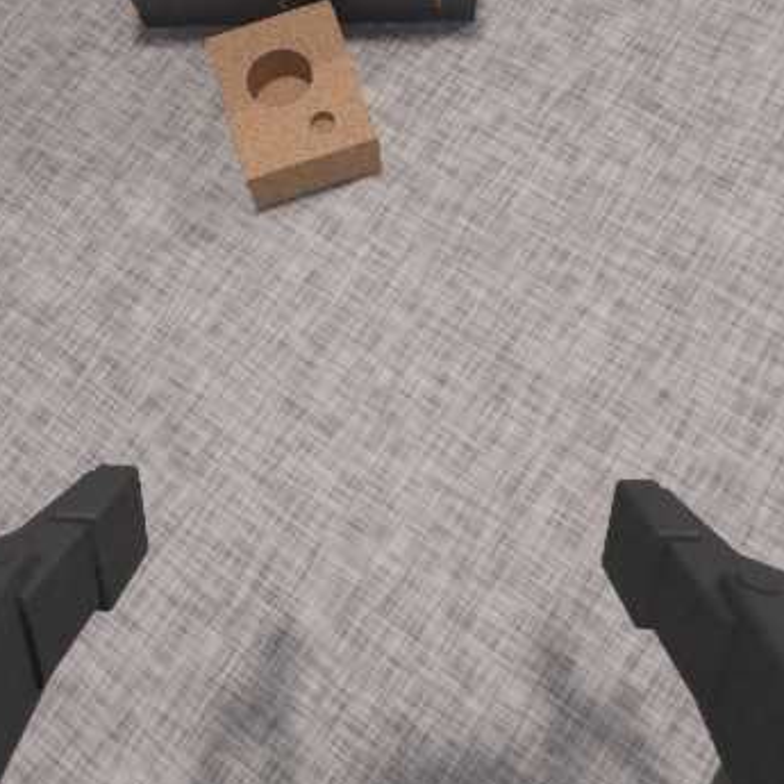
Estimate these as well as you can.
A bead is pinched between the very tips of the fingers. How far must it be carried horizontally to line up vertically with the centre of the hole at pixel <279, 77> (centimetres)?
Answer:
19
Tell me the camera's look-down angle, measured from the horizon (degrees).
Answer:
75
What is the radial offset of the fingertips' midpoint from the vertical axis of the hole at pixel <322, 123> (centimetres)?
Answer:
16
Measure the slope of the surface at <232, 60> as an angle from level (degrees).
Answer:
0
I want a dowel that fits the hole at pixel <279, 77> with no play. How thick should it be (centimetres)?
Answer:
3
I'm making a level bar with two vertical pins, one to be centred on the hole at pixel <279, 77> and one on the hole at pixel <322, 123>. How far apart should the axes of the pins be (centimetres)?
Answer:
3
